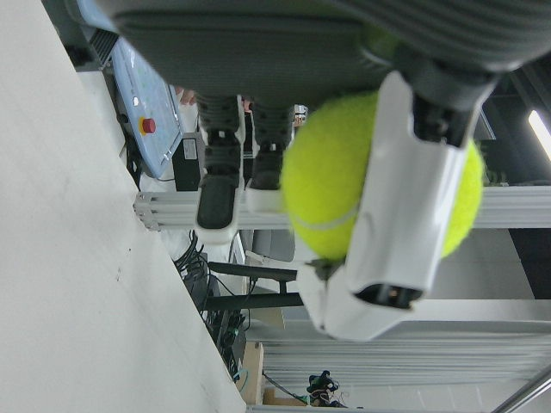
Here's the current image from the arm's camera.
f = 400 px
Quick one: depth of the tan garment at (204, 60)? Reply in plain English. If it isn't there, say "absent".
absent
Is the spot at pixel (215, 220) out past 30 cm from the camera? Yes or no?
no
